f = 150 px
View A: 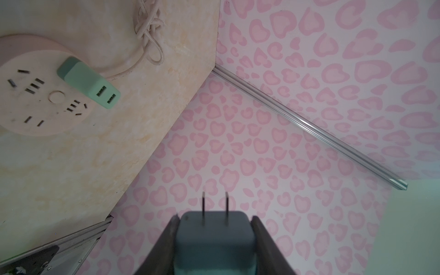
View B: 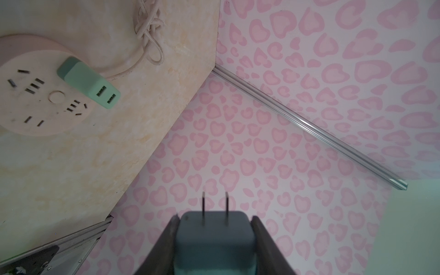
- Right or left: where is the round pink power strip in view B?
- Left
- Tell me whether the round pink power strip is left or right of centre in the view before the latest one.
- Left
